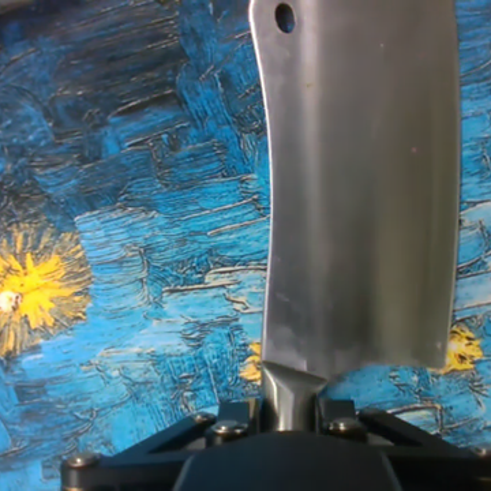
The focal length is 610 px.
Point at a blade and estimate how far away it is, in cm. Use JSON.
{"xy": [359, 67], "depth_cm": 22.2}
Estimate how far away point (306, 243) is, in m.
0.227
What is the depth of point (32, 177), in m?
0.268
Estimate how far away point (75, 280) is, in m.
0.271
